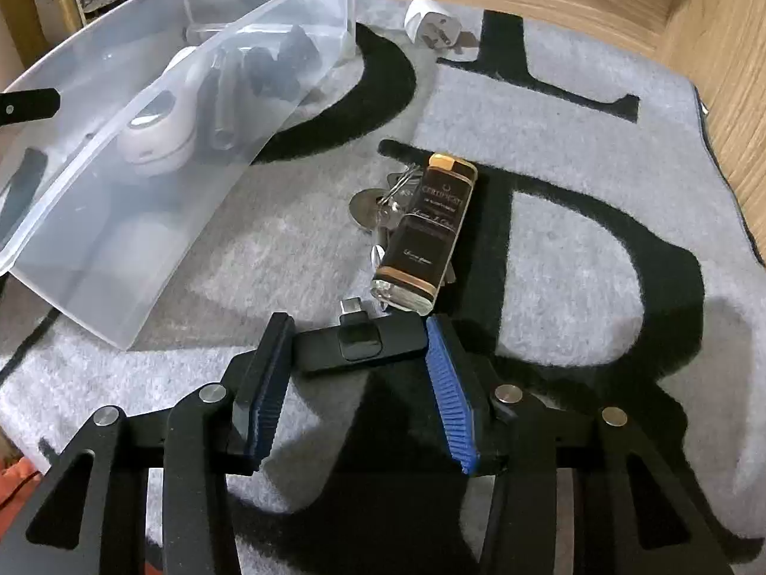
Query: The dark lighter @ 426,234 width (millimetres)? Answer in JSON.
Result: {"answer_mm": 23}
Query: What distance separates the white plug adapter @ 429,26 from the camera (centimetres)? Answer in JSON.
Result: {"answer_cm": 25}
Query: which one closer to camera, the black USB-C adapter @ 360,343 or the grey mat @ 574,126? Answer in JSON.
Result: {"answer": "black USB-C adapter"}
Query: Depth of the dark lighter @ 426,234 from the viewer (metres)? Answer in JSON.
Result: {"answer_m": 0.14}
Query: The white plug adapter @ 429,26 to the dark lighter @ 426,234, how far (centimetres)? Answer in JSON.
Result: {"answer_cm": 20}
